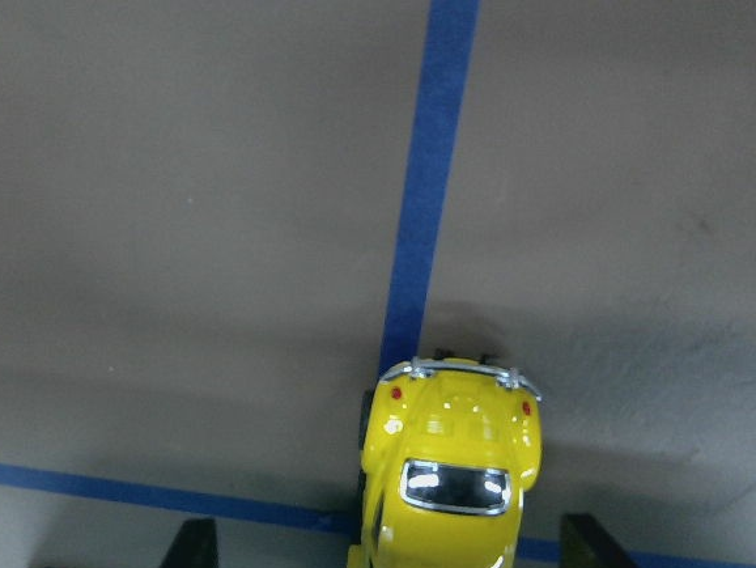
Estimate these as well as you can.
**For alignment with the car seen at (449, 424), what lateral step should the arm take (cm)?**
1.4 to the right

